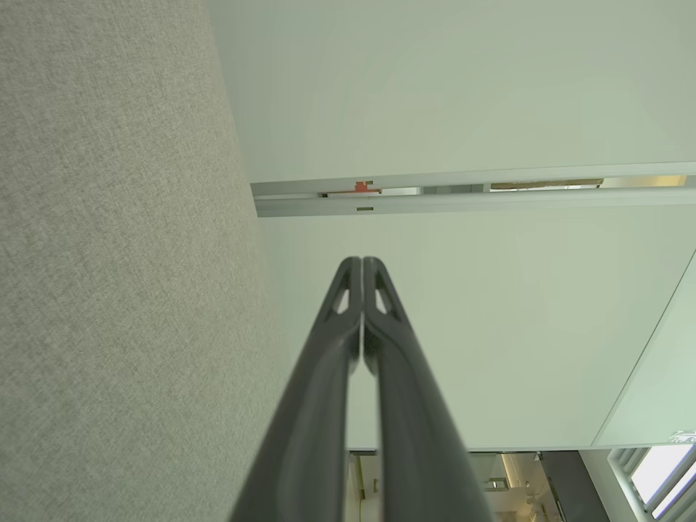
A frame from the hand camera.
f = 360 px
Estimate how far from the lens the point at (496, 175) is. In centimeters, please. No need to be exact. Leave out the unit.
71
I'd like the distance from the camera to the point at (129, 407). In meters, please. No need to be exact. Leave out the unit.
0.20
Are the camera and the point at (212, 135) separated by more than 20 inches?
Nope.
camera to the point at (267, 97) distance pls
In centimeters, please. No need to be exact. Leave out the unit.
65
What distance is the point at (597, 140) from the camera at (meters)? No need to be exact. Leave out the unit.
0.66
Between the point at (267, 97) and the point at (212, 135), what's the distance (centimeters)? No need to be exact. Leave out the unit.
39
